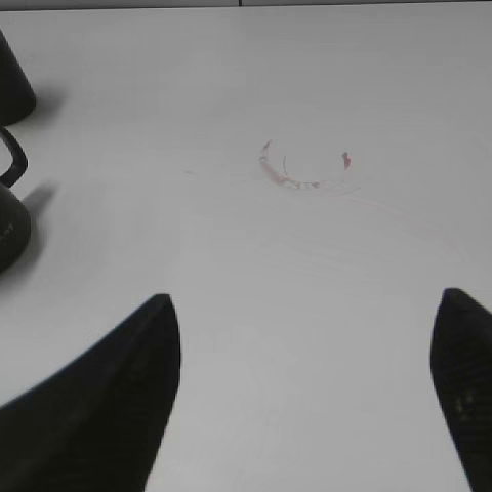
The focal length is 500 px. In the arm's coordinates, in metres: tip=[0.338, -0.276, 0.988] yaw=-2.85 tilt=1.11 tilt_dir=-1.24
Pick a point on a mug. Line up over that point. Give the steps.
Mug: pixel (7, 219)
Spot straight below the gripper: below the picture
Error right in the picture ≈ -0.230 m
Error up in the picture ≈ 0.188 m
Picture right, in the arm's axes = (cos(yaw), sin(yaw)) = (cos(-2.85), sin(-2.85)) = (-0.958, -0.287)
Picture up, in the arm's axes = (-sin(yaw), cos(yaw)) = (0.287, -0.958)
Move = error right * picture right + error up * picture up = -0.230 * (-0.958, -0.287) + 0.188 * (0.287, -0.958) = (0.274, -0.114) m
Target = tip + move = (0.338, -0.276) + (0.274, -0.114) = (0.612, -0.390) m
Length of the move = sqrt(0.274^2 + (-0.114)^2) = 0.297 m
Lined up before moving (within 0.02 m)? 0.297 >= 0.02, so no
